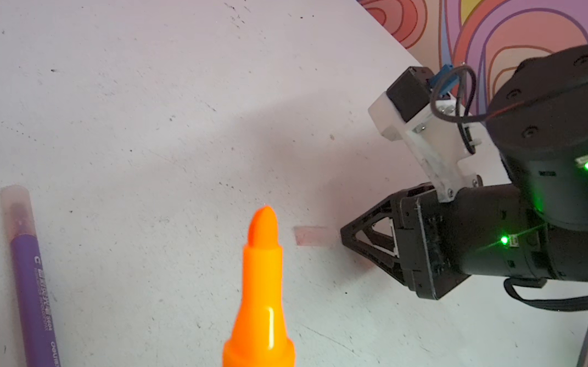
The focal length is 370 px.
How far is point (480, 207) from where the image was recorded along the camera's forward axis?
9.96 inches

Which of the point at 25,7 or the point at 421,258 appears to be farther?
the point at 25,7

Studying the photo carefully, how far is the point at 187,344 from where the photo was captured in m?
0.23

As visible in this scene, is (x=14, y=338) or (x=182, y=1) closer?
(x=14, y=338)

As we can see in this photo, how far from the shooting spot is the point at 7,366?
0.18 metres

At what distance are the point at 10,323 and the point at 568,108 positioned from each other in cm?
29.9

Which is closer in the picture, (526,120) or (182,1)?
(526,120)

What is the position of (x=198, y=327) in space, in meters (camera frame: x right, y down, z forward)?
(-0.066, 0.091, 0.242)

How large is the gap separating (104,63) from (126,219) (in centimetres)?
16.5

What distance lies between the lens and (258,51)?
468mm

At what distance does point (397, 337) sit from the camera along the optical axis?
313mm

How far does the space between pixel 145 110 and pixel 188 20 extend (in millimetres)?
166

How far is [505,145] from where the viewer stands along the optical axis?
0.19m

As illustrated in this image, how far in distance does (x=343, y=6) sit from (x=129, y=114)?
47.7cm

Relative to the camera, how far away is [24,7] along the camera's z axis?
329 millimetres

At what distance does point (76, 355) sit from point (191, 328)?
0.07 m

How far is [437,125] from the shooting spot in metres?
0.28

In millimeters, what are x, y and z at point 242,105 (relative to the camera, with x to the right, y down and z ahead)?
(-57, -79, 395)

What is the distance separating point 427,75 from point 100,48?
0.30 metres

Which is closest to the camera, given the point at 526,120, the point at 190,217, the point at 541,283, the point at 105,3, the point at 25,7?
the point at 526,120

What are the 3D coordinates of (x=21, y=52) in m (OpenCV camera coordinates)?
(-0.241, -0.109, 0.299)

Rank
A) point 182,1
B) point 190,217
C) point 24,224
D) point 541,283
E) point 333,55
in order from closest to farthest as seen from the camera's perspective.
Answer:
1. point 24,224
2. point 541,283
3. point 190,217
4. point 182,1
5. point 333,55

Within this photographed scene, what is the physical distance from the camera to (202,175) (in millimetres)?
317
